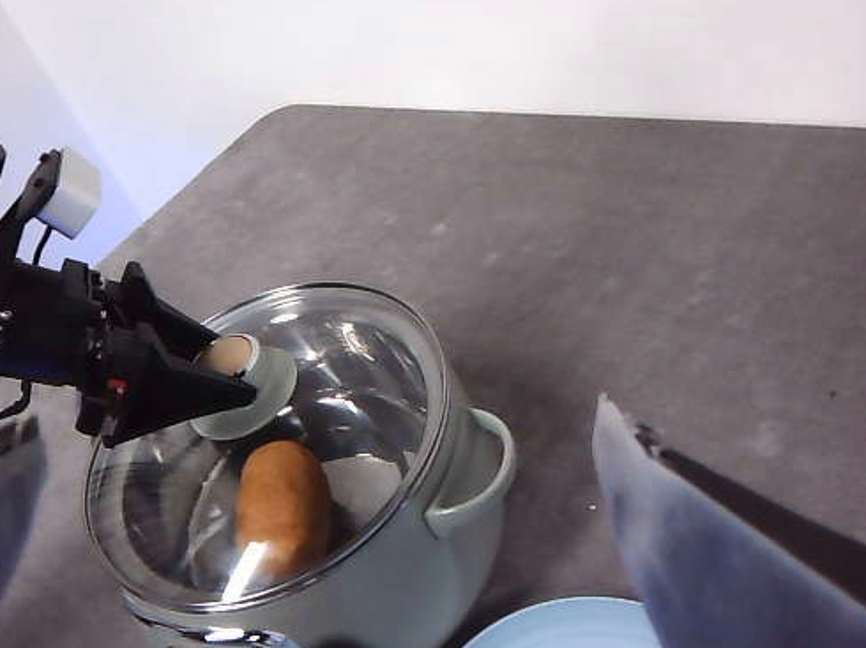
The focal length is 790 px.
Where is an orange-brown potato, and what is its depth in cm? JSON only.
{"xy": [283, 493], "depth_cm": 48.4}
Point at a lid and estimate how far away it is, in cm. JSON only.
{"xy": [200, 528], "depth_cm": 56.2}
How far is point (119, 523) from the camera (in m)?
0.493
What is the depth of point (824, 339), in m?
0.538
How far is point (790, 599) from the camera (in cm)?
8.7
